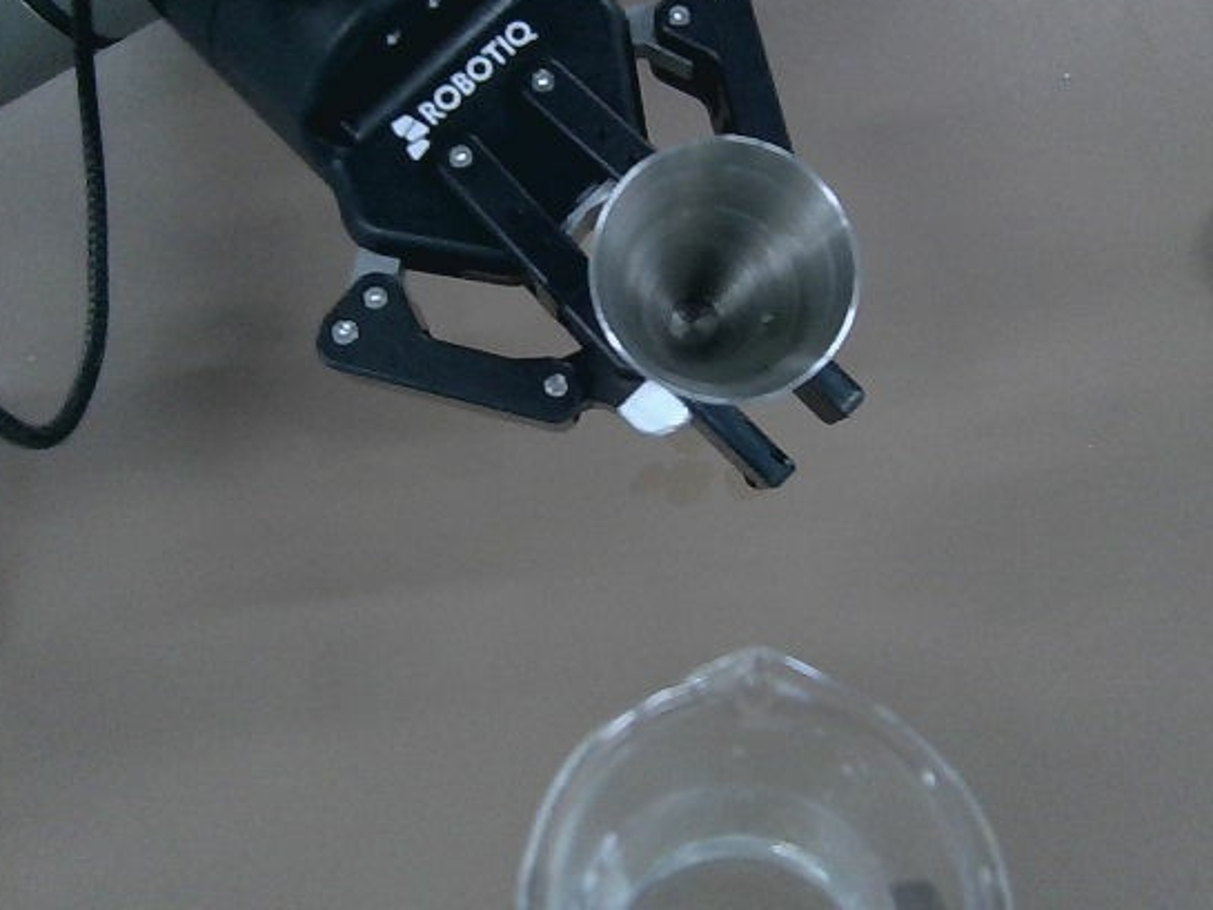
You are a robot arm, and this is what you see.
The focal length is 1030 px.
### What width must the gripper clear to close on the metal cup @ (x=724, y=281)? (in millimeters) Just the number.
47

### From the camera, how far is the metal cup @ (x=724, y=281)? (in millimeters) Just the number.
222

